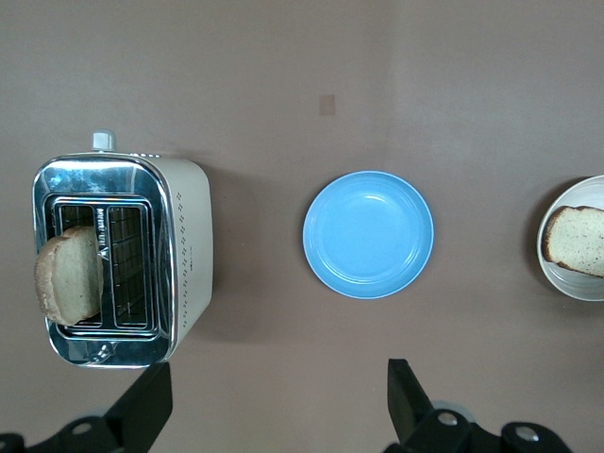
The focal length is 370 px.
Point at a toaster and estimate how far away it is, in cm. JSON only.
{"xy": [145, 202], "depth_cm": 39.0}
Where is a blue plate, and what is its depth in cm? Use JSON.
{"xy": [368, 235], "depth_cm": 57.6}
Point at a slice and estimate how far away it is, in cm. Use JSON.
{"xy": [68, 273], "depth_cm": 38.4}
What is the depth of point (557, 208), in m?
0.56
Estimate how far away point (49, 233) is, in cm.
39.8
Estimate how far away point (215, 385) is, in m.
0.63
